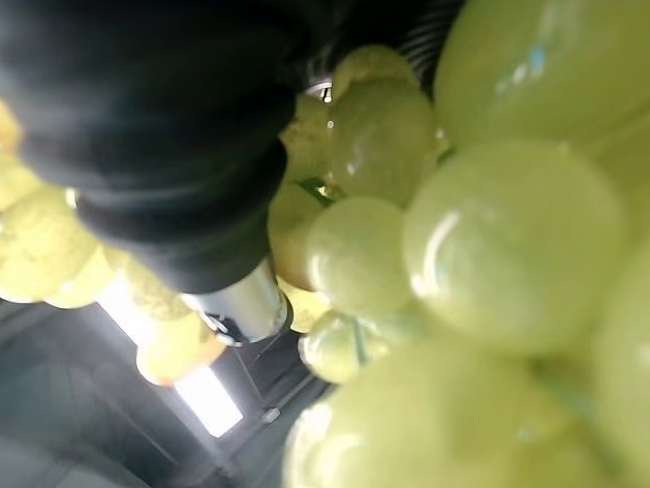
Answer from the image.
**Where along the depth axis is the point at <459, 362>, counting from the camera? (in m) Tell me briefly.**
0.058 m.

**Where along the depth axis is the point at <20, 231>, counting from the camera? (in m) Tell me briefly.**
0.092 m.

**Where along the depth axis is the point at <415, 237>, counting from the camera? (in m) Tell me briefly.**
0.063 m.

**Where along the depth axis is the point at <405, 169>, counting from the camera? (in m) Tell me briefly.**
0.077 m.

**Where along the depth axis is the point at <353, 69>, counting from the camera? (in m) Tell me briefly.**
0.084 m.

